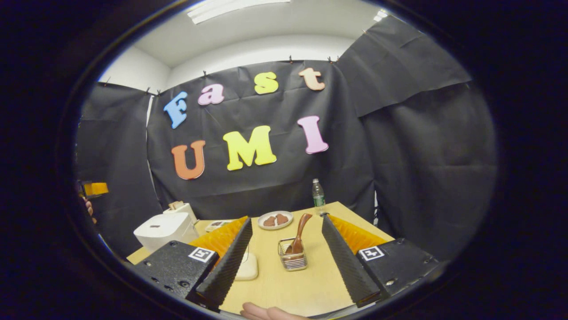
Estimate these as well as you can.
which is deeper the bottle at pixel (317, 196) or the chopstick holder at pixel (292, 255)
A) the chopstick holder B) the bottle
B
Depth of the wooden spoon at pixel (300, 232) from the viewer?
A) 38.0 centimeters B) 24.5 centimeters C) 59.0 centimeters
A
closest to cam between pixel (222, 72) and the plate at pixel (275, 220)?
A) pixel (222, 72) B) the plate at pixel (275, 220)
B
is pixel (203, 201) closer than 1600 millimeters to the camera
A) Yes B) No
A
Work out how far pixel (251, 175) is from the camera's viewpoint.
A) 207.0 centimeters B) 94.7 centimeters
B
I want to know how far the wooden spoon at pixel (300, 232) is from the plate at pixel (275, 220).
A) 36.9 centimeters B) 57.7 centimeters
A
